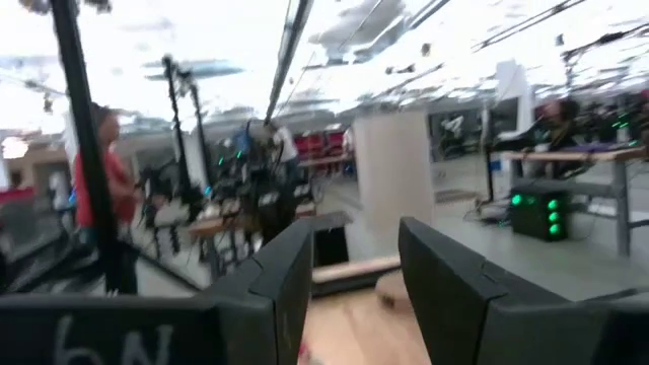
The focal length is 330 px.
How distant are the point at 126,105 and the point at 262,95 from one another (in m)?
1.504

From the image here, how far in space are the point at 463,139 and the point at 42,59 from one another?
4515 millimetres

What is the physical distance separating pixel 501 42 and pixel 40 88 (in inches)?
181.74

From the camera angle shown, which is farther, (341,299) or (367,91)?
(367,91)

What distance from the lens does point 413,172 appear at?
8.796 ft

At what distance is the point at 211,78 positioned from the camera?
379.7 centimetres

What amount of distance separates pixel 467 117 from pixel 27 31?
4.628 metres

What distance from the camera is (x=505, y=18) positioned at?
3649 millimetres

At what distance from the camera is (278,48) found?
147.57 inches

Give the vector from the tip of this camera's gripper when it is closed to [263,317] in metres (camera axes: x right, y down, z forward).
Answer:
(-0.021, 0.006, -0.050)

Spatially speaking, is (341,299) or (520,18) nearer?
(341,299)

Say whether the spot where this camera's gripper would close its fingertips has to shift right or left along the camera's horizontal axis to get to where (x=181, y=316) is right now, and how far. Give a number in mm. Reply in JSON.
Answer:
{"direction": "left", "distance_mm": 26}

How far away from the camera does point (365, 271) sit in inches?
34.61

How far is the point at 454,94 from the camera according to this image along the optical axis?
13.876ft

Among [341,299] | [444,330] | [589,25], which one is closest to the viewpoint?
[444,330]

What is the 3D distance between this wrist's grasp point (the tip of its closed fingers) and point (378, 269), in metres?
0.822

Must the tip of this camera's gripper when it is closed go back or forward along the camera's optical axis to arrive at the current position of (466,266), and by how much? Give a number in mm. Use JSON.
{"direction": "back", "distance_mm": 33}

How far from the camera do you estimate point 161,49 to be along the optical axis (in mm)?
3448

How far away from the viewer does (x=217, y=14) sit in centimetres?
332.5

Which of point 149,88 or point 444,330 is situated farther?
point 149,88

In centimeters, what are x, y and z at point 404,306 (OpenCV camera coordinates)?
(17.3, 26.5, 70.3)

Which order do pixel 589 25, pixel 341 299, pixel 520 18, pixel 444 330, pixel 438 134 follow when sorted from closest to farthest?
pixel 444 330, pixel 341 299, pixel 589 25, pixel 520 18, pixel 438 134

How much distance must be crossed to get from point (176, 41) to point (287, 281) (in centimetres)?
400.1

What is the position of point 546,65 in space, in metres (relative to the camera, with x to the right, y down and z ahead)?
(2.287, -1.209, 3.350)

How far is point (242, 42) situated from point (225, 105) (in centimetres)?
77.5

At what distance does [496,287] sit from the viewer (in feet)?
0.216

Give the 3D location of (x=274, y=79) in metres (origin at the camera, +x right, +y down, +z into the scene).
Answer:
(-0.583, -1.228, 3.905)
